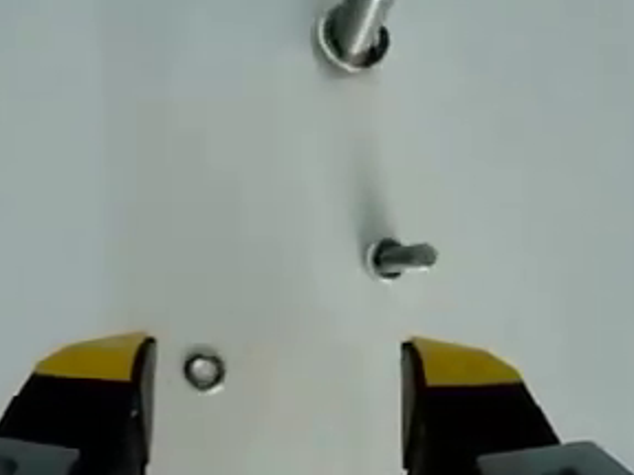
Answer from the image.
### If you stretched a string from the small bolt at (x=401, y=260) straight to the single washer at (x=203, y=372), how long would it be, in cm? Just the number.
10.2

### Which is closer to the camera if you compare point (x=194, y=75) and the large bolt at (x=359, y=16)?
large bolt at (x=359, y=16)

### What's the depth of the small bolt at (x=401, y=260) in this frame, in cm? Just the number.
19.3

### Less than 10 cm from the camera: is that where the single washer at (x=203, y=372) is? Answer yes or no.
No.

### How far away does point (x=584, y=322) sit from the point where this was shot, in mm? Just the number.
235

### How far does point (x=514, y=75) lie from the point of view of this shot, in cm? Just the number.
23.9

